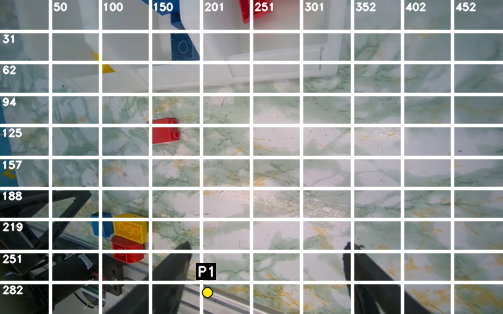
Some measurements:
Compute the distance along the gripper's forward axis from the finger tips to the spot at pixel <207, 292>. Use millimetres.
101
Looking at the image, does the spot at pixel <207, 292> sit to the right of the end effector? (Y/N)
N
